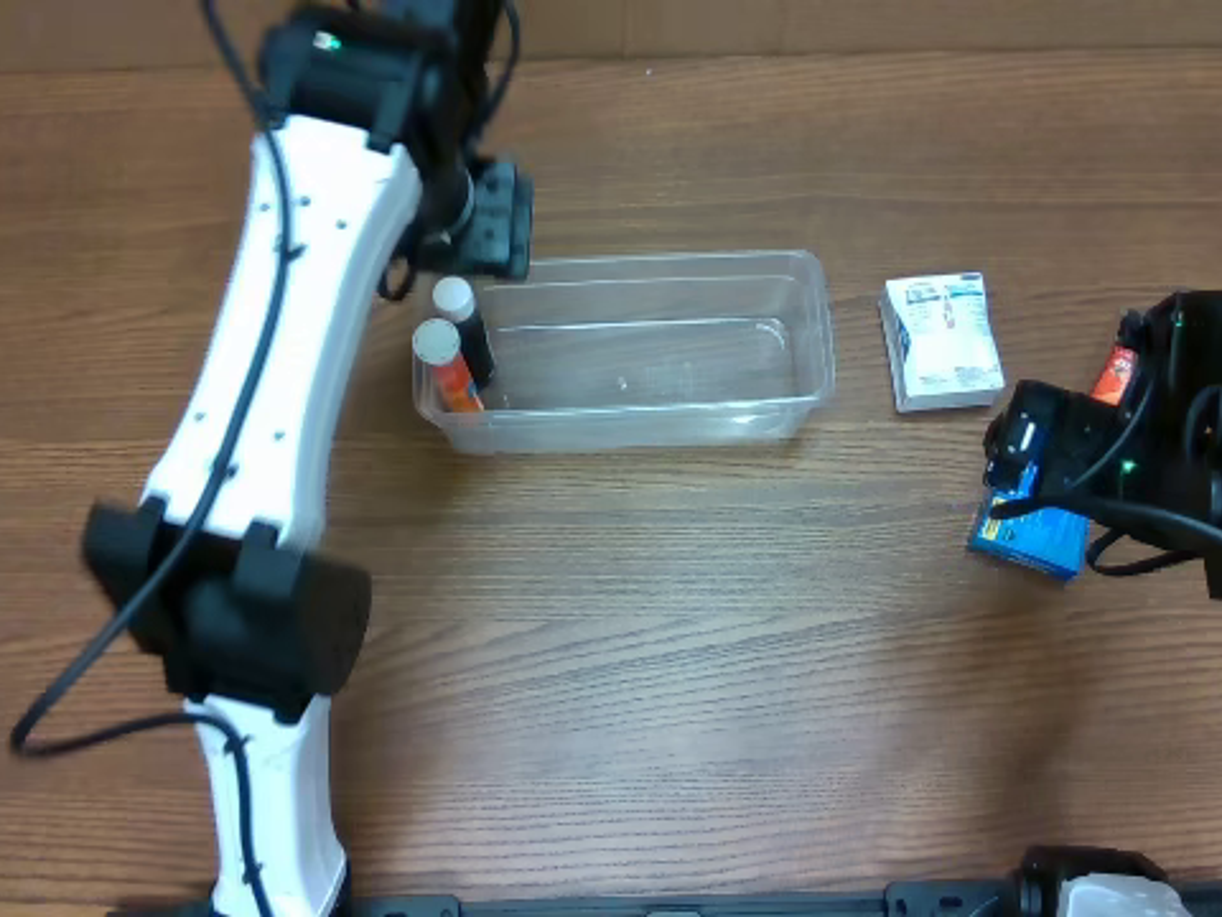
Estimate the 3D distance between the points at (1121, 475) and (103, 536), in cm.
50.2
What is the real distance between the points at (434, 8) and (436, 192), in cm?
8.8
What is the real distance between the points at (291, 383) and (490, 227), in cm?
23.4
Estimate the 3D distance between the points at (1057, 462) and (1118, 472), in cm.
4.0
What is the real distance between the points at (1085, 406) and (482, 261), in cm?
35.4
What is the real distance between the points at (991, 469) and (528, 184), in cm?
32.6
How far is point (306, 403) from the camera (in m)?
0.483
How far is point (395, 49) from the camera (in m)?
0.496
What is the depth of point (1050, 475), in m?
0.660
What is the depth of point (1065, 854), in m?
0.703
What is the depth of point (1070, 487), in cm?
66.2
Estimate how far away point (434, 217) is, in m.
0.623
